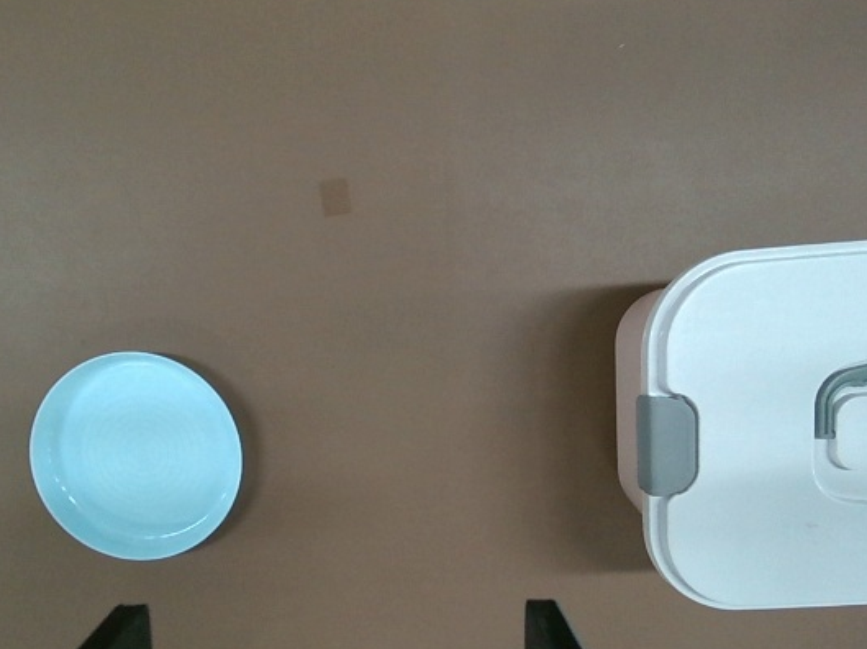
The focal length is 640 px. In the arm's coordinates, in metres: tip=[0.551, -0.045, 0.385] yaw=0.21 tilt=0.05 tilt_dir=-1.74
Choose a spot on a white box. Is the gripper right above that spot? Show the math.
White box: at (771, 451)
Going straight down, the gripper lands at: (379, 386)
Error right in the image ≈ 0.253 m
Error up in the image ≈ -0.023 m
Image right, in the arm's axes = (cos(yaw), sin(yaw)) = (cos(0.21), sin(0.21)) = (0.978, 0.208)
Image up, in the arm's axes = (-sin(yaw), cos(yaw)) = (-0.208, 0.978)
Move = error right * image right + error up * image up = 0.253 * (0.978, 0.208) + (-0.023) * (-0.208, 0.978) = (0.252, 0.030) m
Target = tip + move = (0.551, -0.045) + (0.252, 0.030) = (0.803, -0.015) m
Distance to move = sqrt(0.252^2 + 0.030^2) = 0.254 m
Lined up (within 0.02 m)? 0.254 >= 0.02, so no
